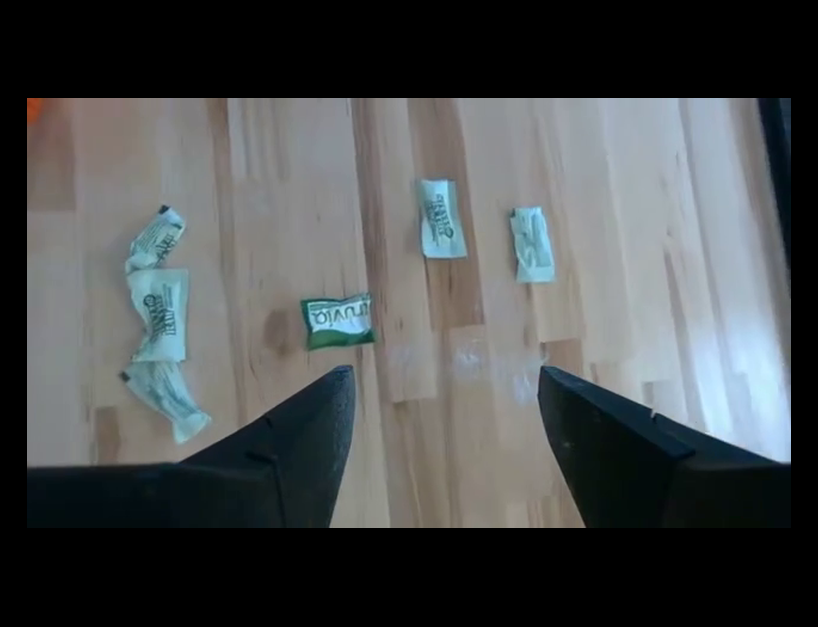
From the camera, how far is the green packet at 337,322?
26.9 cm
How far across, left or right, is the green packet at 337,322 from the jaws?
6.4 cm left
